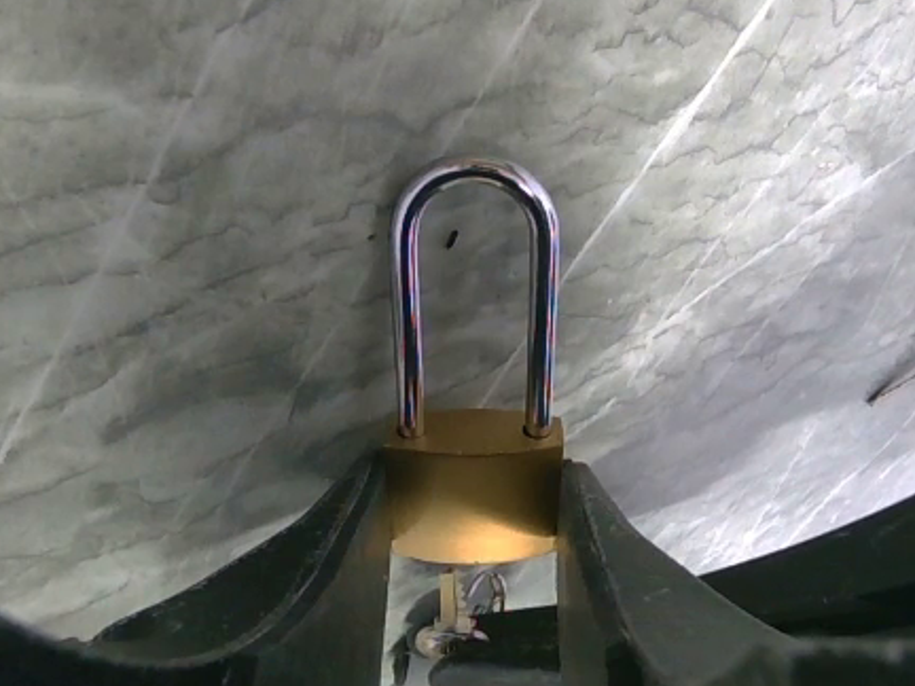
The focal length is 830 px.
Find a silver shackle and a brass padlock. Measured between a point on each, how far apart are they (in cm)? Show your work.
Silver shackle: at (443, 174), depth ≈ 11.5 cm
Brass padlock: at (471, 481), depth ≈ 12.9 cm
Difference in the image plane ≈ 4.4 cm
Depth difference = 12.9 - 11.5 = 1.4 cm
Straight-line distance = √(difference in the image plane² + depth difference²) = √(4.4² + 1.4²) = 4.6 cm
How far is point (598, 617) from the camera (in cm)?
7.9
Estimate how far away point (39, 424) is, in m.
0.11
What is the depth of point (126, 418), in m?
0.11
